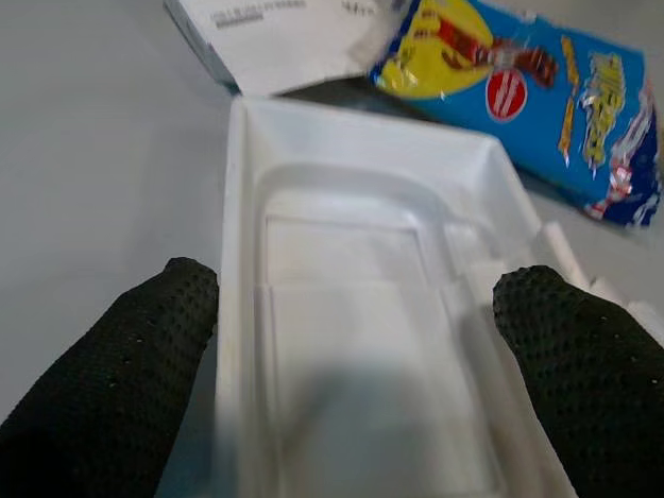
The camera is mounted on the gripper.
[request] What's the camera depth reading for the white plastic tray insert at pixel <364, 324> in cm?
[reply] 12.4
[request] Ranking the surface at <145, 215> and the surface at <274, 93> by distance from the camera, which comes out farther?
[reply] surface at <274, 93>
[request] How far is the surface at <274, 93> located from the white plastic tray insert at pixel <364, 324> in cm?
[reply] 10.0
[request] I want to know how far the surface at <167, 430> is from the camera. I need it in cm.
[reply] 7.1
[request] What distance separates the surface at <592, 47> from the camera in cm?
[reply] 21.5
